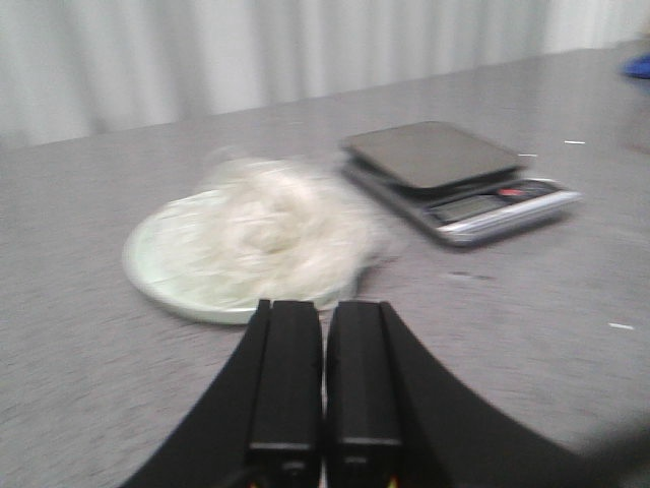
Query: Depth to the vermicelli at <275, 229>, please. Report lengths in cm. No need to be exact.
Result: 33cm
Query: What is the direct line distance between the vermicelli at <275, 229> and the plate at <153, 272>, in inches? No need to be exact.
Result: 4in
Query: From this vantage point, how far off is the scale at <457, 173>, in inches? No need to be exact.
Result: 17in
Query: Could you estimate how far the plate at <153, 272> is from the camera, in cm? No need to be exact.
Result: 35cm
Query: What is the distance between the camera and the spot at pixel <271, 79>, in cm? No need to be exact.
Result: 78cm
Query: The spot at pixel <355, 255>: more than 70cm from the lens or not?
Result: no
